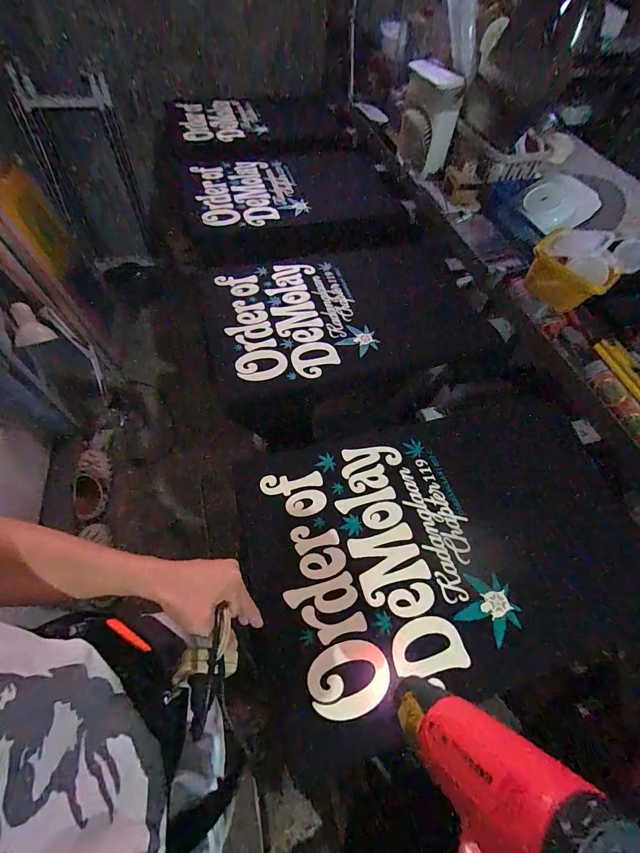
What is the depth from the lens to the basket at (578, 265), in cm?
80.3
